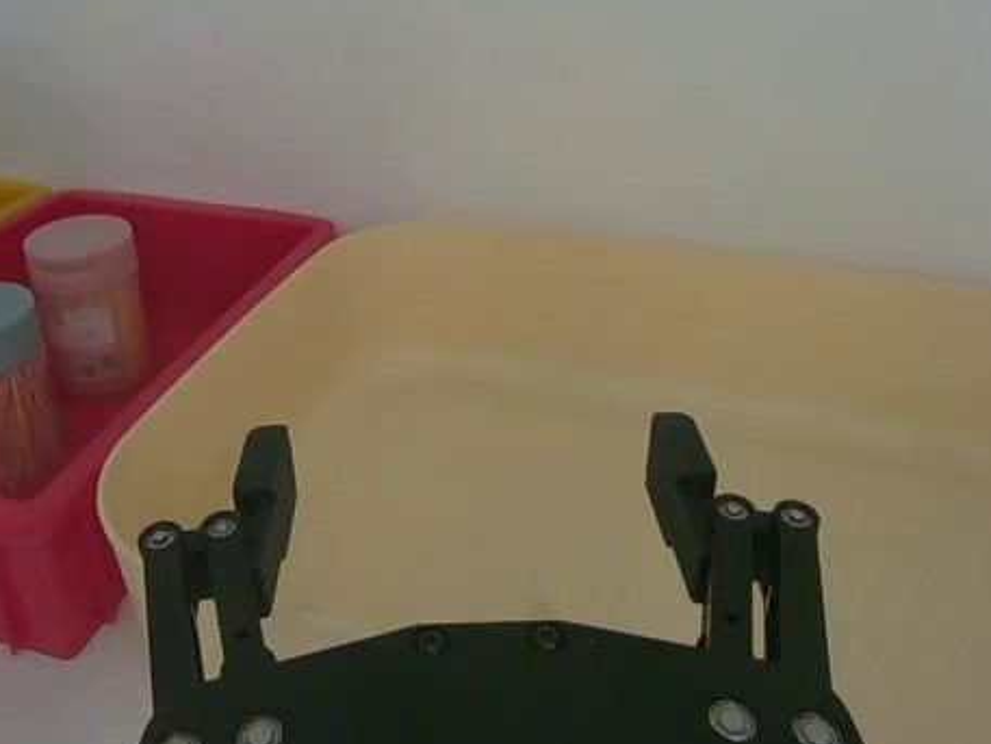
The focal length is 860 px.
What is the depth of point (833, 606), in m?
0.308
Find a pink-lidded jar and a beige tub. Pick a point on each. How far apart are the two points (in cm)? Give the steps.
Pink-lidded jar: pixel (83, 265), depth ≈ 39.0 cm
Beige tub: pixel (465, 376), depth ≈ 43.7 cm
Gap across the image ≈ 18.5 cm
Depth gap = 43.7 − 39.0 = 4.7 cm
Straight-line distance = √(gap across the image² + depth gap²) = √(18.5² + 4.7²) = 19.1 cm
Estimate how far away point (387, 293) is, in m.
0.435
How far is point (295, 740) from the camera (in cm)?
9.7
